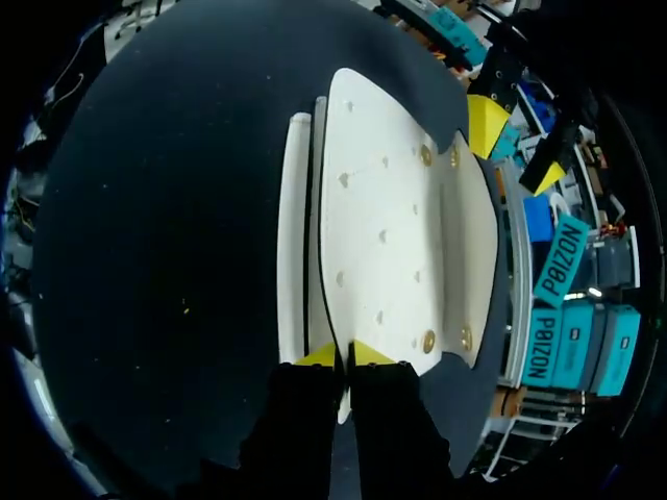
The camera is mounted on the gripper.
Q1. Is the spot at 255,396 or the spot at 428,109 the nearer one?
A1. spot at 255,396

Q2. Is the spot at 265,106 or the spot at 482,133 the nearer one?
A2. spot at 482,133

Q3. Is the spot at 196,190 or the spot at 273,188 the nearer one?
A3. spot at 196,190

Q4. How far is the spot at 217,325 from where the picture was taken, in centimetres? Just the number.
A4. 10.9

